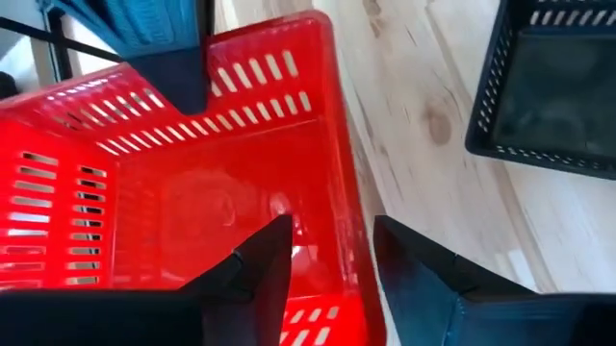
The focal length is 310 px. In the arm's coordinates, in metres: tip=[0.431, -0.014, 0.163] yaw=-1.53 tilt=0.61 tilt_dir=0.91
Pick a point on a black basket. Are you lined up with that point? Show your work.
Black basket: pixel (556, 33)
Going straight down, the gripper lands at: (420, 203)
Error right in the image ≈ 0.095 m
Error up in the image ≈ 0.123 m
Image right, in the arm's axes = (cos(yaw), sin(yaw)) = (cos(-1.53), sin(-1.53)) = (0.041, -0.999)
Image up, in the arm's axes = (-sin(yaw), cos(yaw)) = (0.999, 0.041)
Move = error right * image right + error up * image up = 0.095 * (0.041, -0.999) + 0.123 * (0.999, 0.041) = (0.127, -0.090) m
New position = tip + move = (0.431, -0.014) + (0.127, -0.090) = (0.558, -0.104) m
Length of the move = sqrt(0.127^2 + (-0.090)^2) = 0.156 m
Lined up (within 0.02 m)? 0.156 >= 0.02, so no
